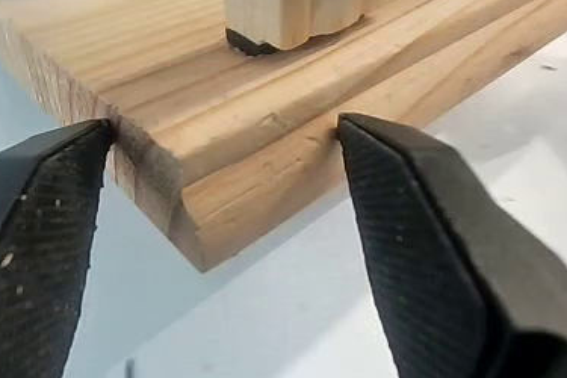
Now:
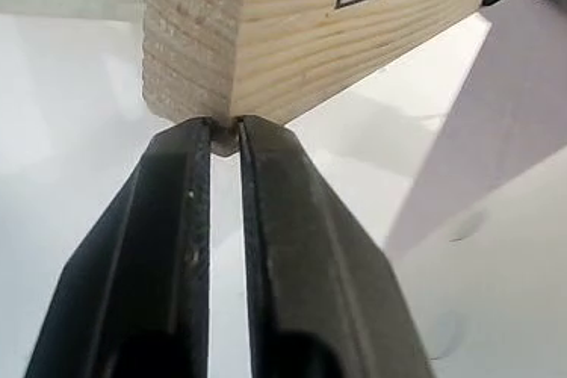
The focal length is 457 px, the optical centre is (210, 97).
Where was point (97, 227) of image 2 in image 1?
on the gripper
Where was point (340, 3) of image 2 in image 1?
moved
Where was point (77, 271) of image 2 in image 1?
on the gripper
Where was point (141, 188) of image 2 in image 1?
on the gripper
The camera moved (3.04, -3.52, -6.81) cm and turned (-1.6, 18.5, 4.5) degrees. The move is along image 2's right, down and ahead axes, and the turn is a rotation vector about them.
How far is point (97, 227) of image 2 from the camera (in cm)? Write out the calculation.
Match in image 1: it moves with the camera, so can't triangulate
Depth by eye ≈ 6.8 cm
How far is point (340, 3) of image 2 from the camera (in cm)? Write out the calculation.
Match in image 1: it moved, so can't triangulate
Depth by eye ≈ 11.7 cm
